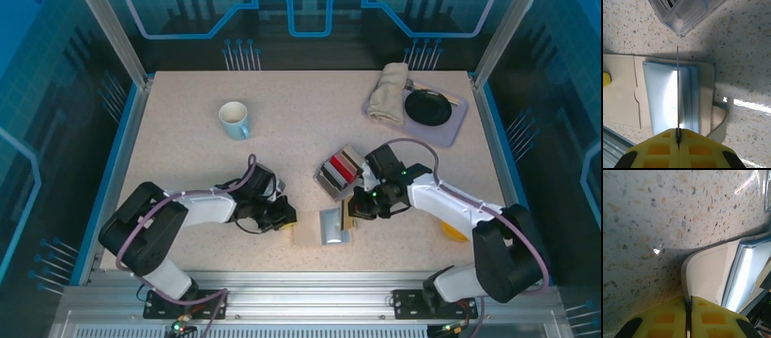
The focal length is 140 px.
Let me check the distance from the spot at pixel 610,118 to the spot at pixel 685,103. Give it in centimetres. 18.7 centimetres
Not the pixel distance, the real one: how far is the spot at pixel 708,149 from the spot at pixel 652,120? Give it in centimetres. 11.2 centimetres
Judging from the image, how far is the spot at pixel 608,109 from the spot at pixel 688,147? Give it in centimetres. 22.4 centimetres
